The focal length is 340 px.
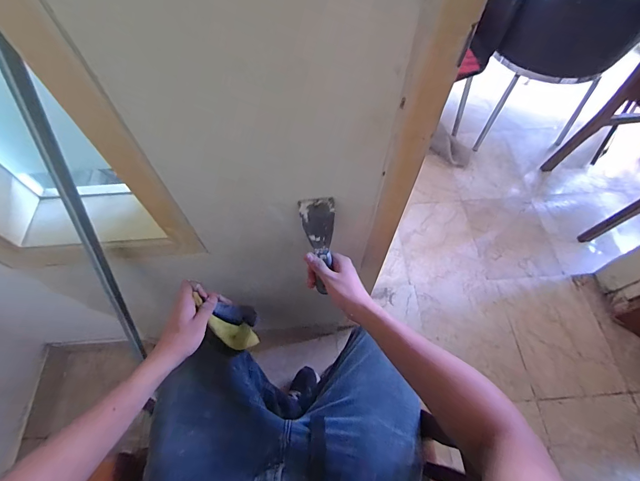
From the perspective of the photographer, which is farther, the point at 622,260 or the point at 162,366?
the point at 622,260

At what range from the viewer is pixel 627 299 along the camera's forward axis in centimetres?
114.3

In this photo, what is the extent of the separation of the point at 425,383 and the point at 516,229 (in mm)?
1267

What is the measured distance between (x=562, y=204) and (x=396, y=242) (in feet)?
2.715

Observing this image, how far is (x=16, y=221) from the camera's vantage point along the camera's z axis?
0.556 m

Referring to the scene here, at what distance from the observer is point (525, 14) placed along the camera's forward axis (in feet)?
3.775

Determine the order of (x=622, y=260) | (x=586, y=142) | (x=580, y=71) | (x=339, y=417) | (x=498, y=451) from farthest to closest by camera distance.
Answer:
(x=586, y=142)
(x=580, y=71)
(x=622, y=260)
(x=339, y=417)
(x=498, y=451)

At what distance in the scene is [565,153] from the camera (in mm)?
1472

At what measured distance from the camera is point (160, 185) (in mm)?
448

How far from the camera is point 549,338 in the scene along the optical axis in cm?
116.4

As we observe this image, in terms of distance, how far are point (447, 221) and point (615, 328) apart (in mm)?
663

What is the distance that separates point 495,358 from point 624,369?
1.283ft

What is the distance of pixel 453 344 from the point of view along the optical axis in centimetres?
112.3

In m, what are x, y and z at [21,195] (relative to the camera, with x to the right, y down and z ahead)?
(-0.498, -0.075, 0.565)

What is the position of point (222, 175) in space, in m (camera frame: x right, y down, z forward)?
(-0.128, -0.085, 0.446)

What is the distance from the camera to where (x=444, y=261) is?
134.4 cm

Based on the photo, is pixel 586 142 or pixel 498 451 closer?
pixel 498 451

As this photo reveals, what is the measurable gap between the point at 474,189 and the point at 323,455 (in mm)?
1335

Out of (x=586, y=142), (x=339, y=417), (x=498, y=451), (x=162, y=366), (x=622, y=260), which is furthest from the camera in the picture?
(x=586, y=142)

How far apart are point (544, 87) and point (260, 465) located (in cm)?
216.4

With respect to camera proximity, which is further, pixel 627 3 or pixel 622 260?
pixel 622 260

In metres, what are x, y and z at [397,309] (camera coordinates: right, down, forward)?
(0.273, 0.243, 1.193)

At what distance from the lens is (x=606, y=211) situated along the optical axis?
1.455 meters
